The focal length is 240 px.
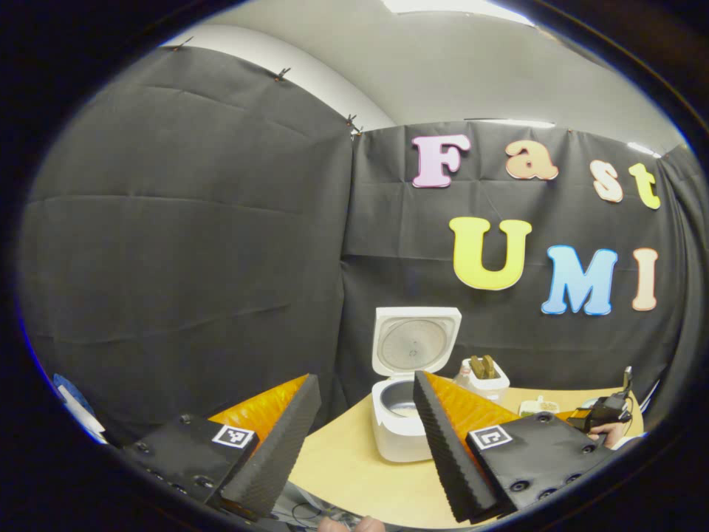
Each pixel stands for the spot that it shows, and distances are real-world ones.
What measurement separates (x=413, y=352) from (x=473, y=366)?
0.26 meters

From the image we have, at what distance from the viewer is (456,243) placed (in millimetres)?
960

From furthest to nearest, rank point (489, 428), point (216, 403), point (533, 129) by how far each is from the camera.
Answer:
point (533, 129)
point (216, 403)
point (489, 428)

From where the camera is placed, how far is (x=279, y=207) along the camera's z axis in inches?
34.40

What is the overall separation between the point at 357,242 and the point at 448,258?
469 mm

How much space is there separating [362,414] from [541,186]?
129.1 centimetres

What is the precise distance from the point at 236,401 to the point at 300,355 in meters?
0.39

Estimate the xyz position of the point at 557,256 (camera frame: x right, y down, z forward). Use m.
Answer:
(0.850, -0.049, 0.718)

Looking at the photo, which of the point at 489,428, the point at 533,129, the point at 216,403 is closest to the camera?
the point at 489,428

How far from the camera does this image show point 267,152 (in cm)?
78.4

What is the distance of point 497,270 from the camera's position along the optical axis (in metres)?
0.88

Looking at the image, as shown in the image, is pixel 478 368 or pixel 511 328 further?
pixel 511 328

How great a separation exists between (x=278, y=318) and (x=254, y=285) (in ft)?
0.62

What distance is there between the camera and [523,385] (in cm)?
77.0

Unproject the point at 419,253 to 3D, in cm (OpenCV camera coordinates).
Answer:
(29.6, -6.4, 105.1)

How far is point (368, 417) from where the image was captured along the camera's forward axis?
0.67m

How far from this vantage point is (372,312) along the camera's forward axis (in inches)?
44.99

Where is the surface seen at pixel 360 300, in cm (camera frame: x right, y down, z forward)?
(3.1, 19.8, 118.2)

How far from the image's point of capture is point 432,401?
0.10m

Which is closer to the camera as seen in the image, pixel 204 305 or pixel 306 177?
pixel 204 305

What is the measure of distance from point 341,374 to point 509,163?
1.55 m

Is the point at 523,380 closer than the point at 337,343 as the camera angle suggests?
Yes

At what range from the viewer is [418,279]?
1049 millimetres
